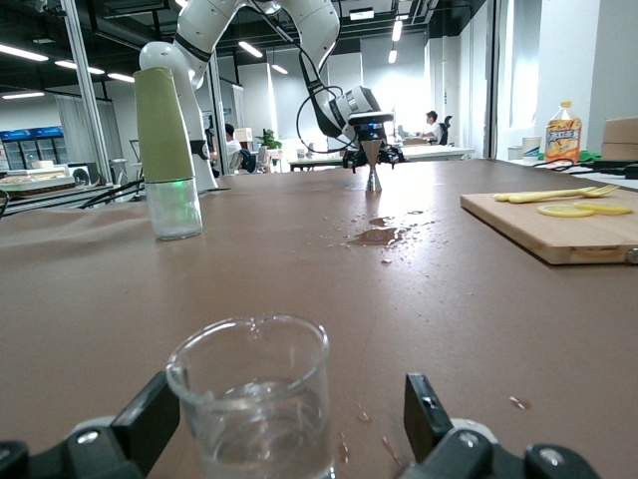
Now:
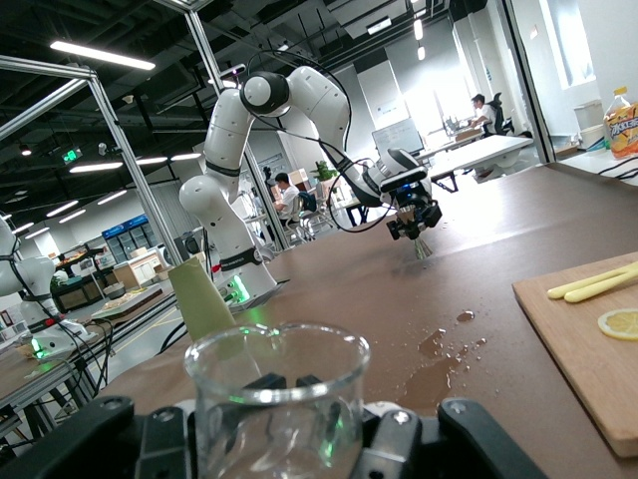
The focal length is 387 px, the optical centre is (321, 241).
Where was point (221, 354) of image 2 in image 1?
moved
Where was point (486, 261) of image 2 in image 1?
[433, 193]
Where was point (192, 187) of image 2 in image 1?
[158, 50]
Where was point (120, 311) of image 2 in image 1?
[19, 189]
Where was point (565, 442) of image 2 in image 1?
[507, 260]
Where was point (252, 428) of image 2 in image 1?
on the gripper
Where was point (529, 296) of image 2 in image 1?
[477, 199]
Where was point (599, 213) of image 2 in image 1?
[532, 181]
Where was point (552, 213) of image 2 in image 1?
[492, 178]
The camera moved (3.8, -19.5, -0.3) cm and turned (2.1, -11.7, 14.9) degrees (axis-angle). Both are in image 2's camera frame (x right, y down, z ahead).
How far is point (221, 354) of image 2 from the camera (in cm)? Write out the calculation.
Same point in image 1: it moved, so can't triangulate
Depth ≈ 12.6 cm
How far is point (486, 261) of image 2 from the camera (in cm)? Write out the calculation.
Same point in image 1: (433, 193)
Lens distortion: small
Without the rotation = (433, 193) rotated by (-2.1, 11.7, -14.9) degrees = (507, 164)
Disparity in y = 164 - 261 = -97 px
Pixels from centre = 164 - 241 = -77 px
Depth = (focal length × move down - pixels from centre × move ahead) / disparity = (387 × (-19.5) - (-77) × (-0.3)) / (-97) = (-7546.5 - 23.1) / (-97) = -7569.6 / (-97) = 78.0 cm
